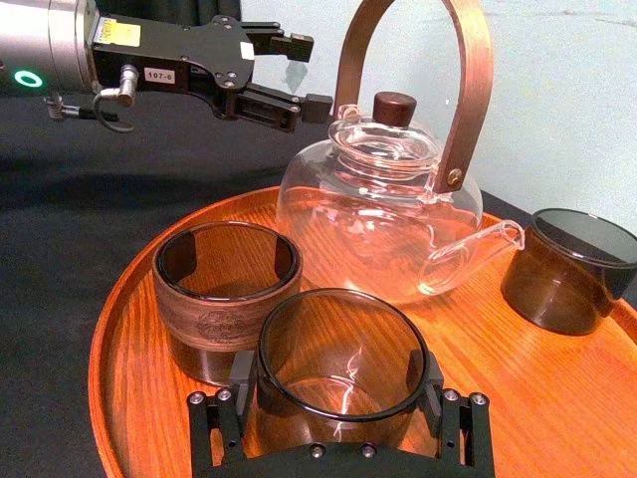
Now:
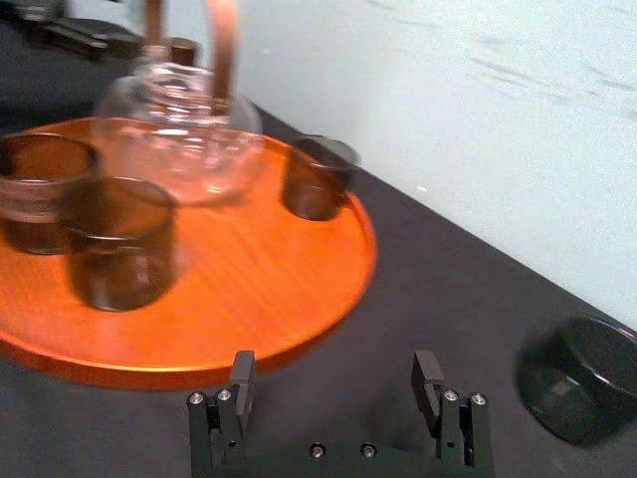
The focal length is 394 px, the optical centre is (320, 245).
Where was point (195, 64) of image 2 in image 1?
[406, 124]
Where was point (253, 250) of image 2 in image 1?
[486, 385]
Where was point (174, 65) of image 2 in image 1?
[380, 126]
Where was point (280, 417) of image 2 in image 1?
out of view
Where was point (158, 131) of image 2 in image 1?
[361, 213]
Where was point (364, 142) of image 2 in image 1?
[593, 209]
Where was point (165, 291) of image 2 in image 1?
hidden
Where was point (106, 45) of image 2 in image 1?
[299, 109]
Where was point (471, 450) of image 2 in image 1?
on the gripper
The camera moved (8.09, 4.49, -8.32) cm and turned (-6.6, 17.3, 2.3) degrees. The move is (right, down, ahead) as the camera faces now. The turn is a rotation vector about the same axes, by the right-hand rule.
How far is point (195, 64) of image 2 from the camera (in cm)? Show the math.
In image 1: (406, 124)
Lens distortion: small
Without the rotation = (406, 124) rotated by (6.6, -17.3, -2.3) degrees = (281, 74)
Parallax in x = 281 − 195 = 86 px
Pixels from centre = 281 − 320 = -39 px
Depth = (focal length × move right − pixels from centre × move ahead) / parallax = (394 × 8.09 − (-39) × (-8.32)) / 86 = (3187.46 − 324.48) / 86 = 2862.98 / 86 = 33.3 cm
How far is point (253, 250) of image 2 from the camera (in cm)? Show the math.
In image 1: (486, 385)
Lens distortion: small
Without the rotation = (486, 385) rotated by (6.6, -17.3, -2.3) degrees = (359, 323)
Parallax in x = 359 − 253 = 106 px
Pixels from centre = 359 − 320 = 39 px
Depth = (focal length × move right − pixels from centre × move ahead) / parallax = (394 × 8.09 − 39 × (-8.32)) / 106 = (3187.46 − (-324.48)) / 106 = 3511.94 / 106 = 33.1 cm
